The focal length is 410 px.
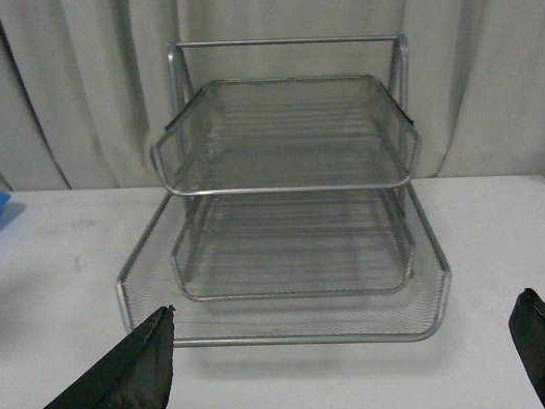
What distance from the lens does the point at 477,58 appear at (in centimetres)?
63.2

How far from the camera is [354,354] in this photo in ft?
1.358

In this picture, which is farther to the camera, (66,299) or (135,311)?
(66,299)

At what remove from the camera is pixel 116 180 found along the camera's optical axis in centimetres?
76.2

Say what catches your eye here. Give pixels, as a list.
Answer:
- rack (292, 185)

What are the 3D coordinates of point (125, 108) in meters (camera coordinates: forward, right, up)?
(0.684, -0.237, 0.156)

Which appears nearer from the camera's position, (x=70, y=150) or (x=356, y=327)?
(x=356, y=327)

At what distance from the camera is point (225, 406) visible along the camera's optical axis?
372 mm

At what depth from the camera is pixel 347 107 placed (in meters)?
0.681

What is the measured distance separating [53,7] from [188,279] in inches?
17.01

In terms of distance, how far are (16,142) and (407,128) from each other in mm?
650

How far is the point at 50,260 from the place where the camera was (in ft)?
1.911

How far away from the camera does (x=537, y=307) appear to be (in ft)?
0.281

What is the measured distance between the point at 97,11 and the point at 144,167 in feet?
0.819

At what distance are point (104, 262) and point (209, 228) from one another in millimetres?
154

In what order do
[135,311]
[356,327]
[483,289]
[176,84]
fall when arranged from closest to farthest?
[356,327], [135,311], [483,289], [176,84]

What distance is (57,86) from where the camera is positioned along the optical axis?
0.663 meters

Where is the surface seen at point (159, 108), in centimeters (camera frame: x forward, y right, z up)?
(68.0, -18.3, 15.6)
